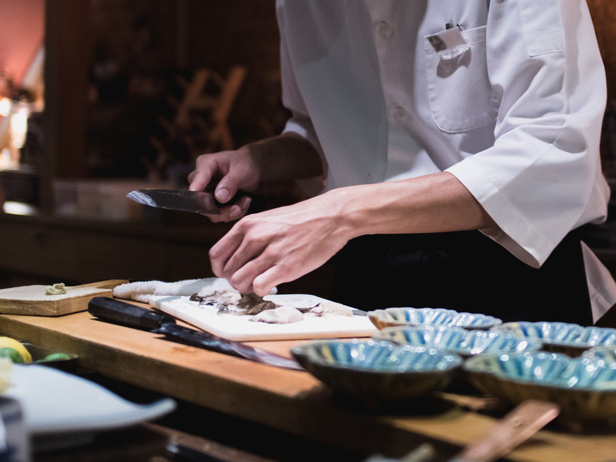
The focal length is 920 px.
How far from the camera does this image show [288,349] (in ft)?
4.01

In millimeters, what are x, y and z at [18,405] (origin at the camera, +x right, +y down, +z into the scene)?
(-197, 119, 634)

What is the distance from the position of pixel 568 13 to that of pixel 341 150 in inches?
21.9

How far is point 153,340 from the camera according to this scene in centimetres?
127

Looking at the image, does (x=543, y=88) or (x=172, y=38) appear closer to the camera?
(x=543, y=88)

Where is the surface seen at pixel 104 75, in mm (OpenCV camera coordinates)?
(-1396, -1070, 6347)

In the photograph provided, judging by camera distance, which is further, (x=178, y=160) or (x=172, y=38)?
(x=172, y=38)

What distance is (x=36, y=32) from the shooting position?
6.12 m

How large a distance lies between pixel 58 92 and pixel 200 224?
4.94 ft

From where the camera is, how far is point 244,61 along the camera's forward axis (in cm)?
586

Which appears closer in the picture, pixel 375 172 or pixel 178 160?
pixel 375 172

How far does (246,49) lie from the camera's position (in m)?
5.86

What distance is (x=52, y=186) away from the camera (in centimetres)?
528

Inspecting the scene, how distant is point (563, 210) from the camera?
1.43 meters

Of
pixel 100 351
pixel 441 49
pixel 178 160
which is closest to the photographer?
pixel 100 351

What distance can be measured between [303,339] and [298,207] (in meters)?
0.20

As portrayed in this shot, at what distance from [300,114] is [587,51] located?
0.80m

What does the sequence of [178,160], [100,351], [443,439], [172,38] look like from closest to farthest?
[443,439]
[100,351]
[178,160]
[172,38]

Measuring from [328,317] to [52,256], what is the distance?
387cm

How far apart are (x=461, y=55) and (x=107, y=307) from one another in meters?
0.75

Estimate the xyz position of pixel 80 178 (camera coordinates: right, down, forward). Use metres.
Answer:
(-1.34, -0.31, 5.46)

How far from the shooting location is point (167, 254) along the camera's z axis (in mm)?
4222

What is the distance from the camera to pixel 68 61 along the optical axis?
5.27 m
